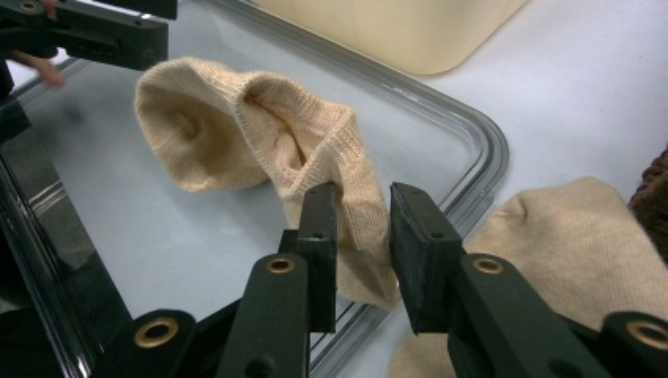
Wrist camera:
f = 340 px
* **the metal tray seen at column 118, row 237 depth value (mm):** 168
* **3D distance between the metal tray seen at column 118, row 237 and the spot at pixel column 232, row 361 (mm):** 152
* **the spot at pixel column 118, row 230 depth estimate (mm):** 170
